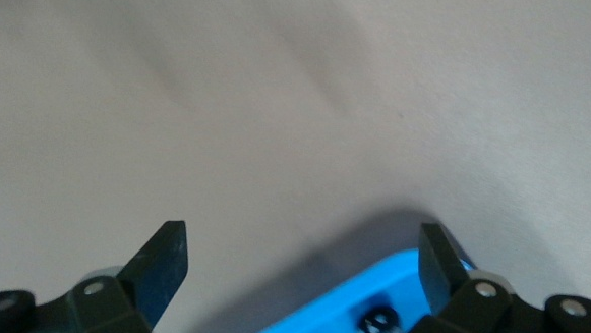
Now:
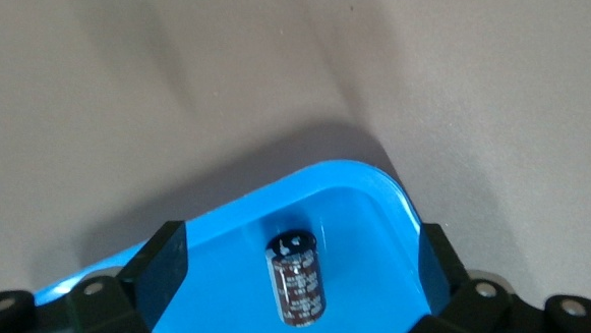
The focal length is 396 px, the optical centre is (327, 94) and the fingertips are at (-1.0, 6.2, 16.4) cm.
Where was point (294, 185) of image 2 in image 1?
[375, 275]
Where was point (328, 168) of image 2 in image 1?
[401, 257]
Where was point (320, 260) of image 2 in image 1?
[404, 330]
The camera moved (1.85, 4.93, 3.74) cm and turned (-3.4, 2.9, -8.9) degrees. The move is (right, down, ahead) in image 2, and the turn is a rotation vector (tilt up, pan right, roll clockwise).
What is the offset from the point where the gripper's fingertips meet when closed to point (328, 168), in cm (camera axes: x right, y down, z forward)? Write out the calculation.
In image 1: (401, 257)
Lens distortion: small
Corrected for the turn = (401, 257) rotated by (3.4, -2.9, 8.9) degrees = (356, 237)
Parallax in y = 237 - 168 = 69 px
Pixels from centre = 237 - 94 = 143 px
Depth = (focal length * move down - pixels from centre * move ahead) / parallax = (396 * 4.93 - 143 * 3.74) / 69 = (1952.28 - 534.82) / 69 = 1417.46 / 69 = 20.5 cm
Right of the camera = (x - centre x) * depth / focal length = (328 - 327) * 20.5 / 396 = 0.1 cm
Down from the camera = (y - centre y) * depth / focal length = (168 - 94) * 20.5 / 396 = 3.8 cm
From the fingertips = (right, down, depth) - fingertips = (0.1, 3.8, 20.5) - (-1.0, 6.2, 16.4) = (1.1, -2.4, 4.1) cm
Between the fingers? no
